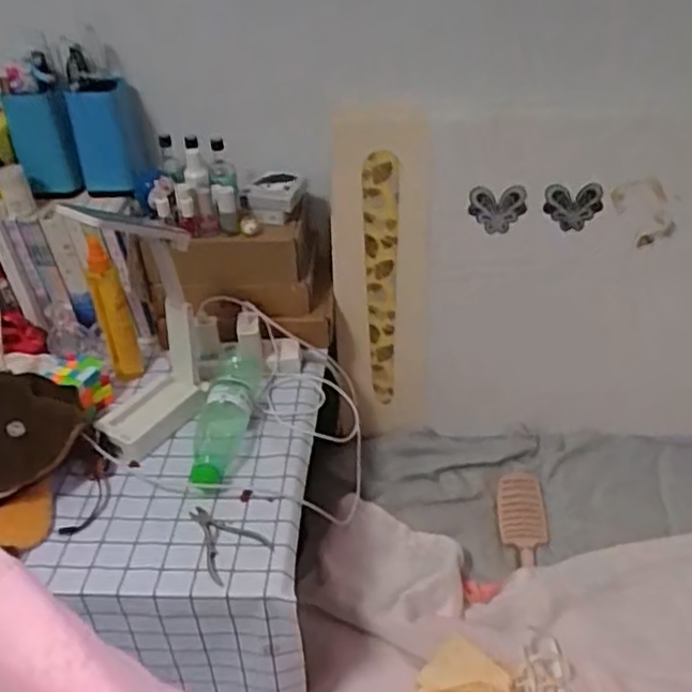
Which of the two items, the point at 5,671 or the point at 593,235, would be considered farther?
the point at 593,235

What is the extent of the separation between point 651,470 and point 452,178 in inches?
21.59

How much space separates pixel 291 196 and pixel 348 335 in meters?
0.23

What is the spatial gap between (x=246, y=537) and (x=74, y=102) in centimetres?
61.2

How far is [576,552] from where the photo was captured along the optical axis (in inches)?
42.51

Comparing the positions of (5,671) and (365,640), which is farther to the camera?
(365,640)

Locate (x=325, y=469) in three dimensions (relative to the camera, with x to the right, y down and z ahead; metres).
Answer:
(-0.035, 0.205, 1.228)

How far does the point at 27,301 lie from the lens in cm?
104.6

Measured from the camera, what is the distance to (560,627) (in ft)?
3.32

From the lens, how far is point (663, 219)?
105.3cm

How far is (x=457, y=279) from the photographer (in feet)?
3.73

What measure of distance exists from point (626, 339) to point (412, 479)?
423mm

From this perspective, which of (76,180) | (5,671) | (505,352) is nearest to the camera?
(5,671)

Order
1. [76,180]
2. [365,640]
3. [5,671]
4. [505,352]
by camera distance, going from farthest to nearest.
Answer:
[505,352] → [76,180] → [365,640] → [5,671]

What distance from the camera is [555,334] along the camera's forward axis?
122.9 centimetres

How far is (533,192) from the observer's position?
102.4 centimetres

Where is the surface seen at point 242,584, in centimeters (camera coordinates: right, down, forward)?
(-10.8, 25.0, 77.6)

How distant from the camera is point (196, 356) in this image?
3.422ft

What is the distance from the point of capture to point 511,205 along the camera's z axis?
1.03 metres

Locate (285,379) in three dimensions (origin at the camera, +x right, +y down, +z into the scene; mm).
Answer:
(-84, 47, 1025)

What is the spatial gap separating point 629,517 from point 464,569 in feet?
0.86

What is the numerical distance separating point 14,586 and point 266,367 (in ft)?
2.67
